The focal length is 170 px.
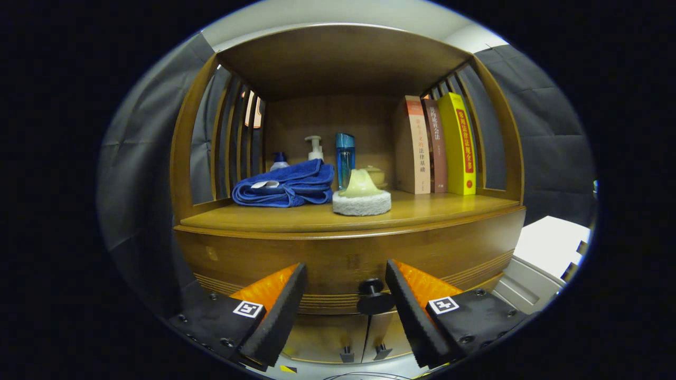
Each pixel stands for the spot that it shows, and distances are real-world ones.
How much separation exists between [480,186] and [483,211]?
0.531ft

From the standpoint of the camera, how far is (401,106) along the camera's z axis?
1.285 ft

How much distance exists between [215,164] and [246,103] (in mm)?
237

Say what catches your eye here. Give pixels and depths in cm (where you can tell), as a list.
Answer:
- pale yellow handle (362, 184): 22.1 cm
- white pump bottle (315, 148): 50.1 cm
- small blue-capped bottle (279, 160): 49.5 cm
- black round knob (374, 296)
- folded blue towel (287, 185): 27.9 cm
- blue bottle (345, 158): 48.1 cm

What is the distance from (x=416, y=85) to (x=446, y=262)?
576 millimetres

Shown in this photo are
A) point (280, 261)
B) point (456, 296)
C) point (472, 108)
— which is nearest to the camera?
point (456, 296)

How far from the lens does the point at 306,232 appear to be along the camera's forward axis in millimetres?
179

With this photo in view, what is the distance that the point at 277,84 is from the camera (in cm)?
38.8

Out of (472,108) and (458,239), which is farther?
(472,108)

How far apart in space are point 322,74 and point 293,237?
48.7 cm

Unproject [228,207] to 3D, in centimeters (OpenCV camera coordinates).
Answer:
(-23.2, 2.4, 29.6)

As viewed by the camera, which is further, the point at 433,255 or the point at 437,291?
the point at 433,255

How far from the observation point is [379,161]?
1.792ft

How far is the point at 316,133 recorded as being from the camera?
20.68 inches

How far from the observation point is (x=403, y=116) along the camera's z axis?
39.5 cm

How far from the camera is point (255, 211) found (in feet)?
0.83

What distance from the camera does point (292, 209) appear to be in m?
0.26

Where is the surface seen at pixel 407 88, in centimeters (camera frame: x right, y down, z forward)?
(22.2, -42.2, 44.7)
